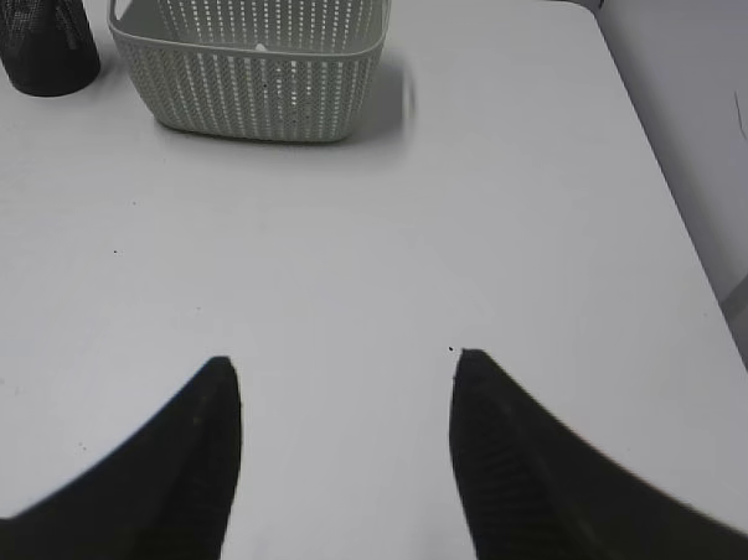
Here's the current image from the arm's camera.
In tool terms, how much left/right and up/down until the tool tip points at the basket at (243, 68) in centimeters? 6.6 cm to the left, then 2.8 cm up.
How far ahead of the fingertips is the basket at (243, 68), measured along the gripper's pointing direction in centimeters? 34.7 cm.
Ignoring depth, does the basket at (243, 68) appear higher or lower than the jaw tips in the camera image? Higher.
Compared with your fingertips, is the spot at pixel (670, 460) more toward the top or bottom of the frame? Bottom.
